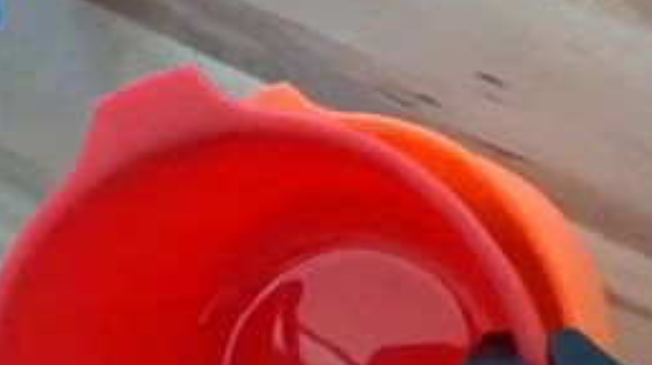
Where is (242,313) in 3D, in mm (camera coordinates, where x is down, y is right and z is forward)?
(23, -14, 146)

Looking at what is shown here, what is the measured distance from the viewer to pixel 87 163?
12.2 centimetres

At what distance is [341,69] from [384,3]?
0.062ft

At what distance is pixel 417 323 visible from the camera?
13.6cm

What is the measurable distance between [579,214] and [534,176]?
0.044 ft

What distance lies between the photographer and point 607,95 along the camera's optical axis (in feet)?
0.562

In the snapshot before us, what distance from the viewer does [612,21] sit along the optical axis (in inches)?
6.76

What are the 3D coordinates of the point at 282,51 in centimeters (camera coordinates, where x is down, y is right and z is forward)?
(-3.2, -1.0, 21.0)

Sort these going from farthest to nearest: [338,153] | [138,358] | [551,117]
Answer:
[551,117] → [138,358] → [338,153]

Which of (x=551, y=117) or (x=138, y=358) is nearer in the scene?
(x=138, y=358)

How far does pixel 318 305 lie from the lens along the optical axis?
0.471 feet

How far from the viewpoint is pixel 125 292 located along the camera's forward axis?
0.134 meters

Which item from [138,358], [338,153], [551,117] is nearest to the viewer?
[338,153]

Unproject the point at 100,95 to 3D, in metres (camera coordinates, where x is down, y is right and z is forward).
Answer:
(-0.023, -0.060, 0.237)

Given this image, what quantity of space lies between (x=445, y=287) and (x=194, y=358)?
45mm

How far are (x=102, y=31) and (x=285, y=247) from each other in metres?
0.121

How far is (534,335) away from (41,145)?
0.611 ft

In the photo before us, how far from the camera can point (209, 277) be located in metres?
0.141

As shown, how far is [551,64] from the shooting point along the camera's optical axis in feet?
0.583

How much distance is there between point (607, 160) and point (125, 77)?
0.430 feet

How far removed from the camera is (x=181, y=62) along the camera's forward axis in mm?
225

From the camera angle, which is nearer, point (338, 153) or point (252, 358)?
point (338, 153)
